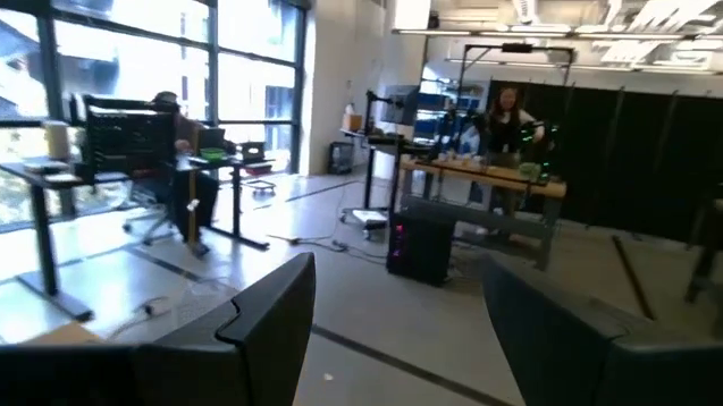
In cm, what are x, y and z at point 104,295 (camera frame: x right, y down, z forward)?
(-155.6, 56.2, 224.1)

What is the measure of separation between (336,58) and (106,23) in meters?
2.919

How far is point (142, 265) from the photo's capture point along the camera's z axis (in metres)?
2.625

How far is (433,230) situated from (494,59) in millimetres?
2440

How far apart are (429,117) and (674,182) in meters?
2.524

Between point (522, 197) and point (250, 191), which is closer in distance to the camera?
point (522, 197)

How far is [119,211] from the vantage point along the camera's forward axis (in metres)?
3.514

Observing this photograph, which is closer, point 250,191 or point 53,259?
point 53,259

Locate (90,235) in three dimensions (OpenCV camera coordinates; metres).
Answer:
(-2.192, 0.262, 2.986)

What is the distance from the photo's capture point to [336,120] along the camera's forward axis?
18.655 ft

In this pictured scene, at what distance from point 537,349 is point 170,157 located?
2.591 meters

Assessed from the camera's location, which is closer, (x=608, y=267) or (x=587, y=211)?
(x=608, y=267)

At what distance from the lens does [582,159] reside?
3.772 metres

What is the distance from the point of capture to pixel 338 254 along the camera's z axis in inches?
122.29

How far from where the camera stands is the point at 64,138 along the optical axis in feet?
7.596

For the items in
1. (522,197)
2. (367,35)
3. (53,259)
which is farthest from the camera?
(367,35)

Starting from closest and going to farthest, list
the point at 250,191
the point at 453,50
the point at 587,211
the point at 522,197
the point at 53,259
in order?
the point at 53,259 < the point at 522,197 < the point at 587,211 < the point at 250,191 < the point at 453,50

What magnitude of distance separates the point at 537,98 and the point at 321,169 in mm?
3145

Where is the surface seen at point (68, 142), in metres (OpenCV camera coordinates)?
(-1.853, -0.384, 2.341)

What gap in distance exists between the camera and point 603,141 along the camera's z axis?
3660 millimetres

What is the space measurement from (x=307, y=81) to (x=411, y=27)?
1644 millimetres

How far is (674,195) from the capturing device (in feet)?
11.621

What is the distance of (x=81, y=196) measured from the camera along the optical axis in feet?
10.579
